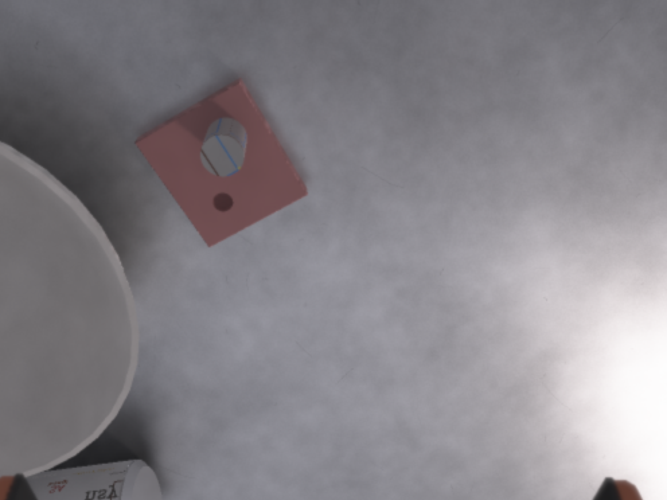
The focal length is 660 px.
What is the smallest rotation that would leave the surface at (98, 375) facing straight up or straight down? approx. 58°
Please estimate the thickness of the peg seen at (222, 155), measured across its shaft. approx. 0.018 metres
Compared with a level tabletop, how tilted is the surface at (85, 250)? approx. 42°
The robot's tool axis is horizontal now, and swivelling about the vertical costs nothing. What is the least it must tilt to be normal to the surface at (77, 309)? approx. 54°
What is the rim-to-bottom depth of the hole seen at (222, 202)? approx. 0.004 metres
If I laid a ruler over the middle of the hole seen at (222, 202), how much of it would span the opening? approx. 0.009 metres
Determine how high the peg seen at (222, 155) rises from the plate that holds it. approx. 0.026 metres
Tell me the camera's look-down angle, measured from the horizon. approx. 64°
